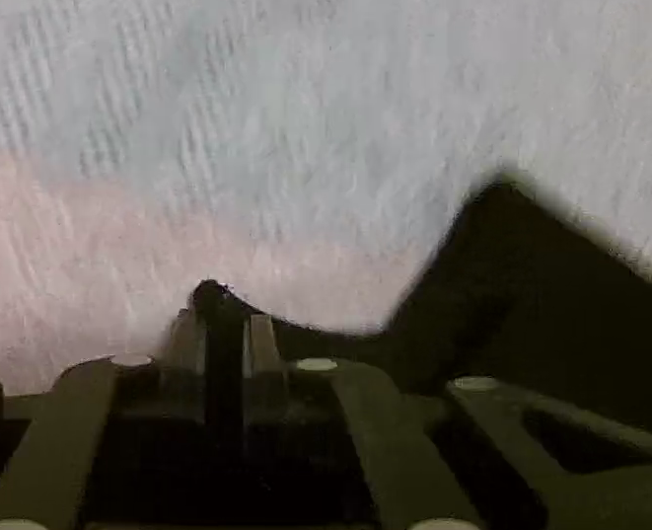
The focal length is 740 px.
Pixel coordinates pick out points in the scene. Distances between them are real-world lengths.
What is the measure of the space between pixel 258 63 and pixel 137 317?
69 millimetres

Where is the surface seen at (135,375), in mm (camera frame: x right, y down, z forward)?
(-27, 16, 102)

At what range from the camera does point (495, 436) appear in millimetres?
85

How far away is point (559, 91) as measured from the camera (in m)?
0.21

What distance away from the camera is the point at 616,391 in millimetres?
184

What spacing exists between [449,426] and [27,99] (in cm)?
11.6

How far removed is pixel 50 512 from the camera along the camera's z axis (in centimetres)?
6.8

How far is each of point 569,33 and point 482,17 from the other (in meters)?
0.03

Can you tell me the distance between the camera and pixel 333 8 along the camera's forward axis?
0.19 m

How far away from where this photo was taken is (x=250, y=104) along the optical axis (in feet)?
0.56

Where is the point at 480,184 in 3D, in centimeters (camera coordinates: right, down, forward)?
(4.0, -2.0, 18.7)

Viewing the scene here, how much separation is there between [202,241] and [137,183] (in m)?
0.02

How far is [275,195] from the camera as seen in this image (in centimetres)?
16.6

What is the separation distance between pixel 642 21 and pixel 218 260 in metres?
0.18

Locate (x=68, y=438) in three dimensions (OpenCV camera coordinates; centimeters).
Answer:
(-3.0, 2.1, 8.2)

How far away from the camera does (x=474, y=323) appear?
17.6 centimetres

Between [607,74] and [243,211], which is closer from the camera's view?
[243,211]

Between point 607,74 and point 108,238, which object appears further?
point 607,74

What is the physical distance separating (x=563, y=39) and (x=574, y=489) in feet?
0.58

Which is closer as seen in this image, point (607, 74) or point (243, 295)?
point (243, 295)

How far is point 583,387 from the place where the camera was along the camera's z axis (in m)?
0.18
